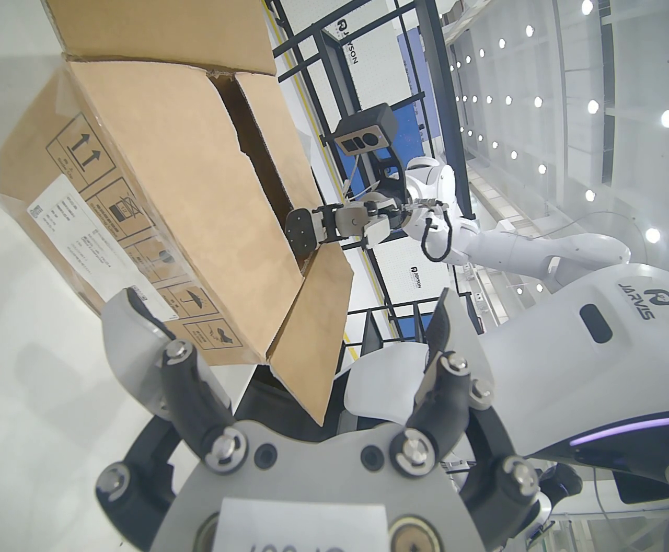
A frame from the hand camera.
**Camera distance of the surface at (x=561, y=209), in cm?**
461.1

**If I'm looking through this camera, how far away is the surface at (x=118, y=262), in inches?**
7.4

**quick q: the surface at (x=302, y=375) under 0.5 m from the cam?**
Yes

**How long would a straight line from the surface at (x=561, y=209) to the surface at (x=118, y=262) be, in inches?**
264.9

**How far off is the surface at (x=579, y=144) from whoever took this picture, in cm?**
396.9

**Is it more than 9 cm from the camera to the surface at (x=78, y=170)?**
Yes

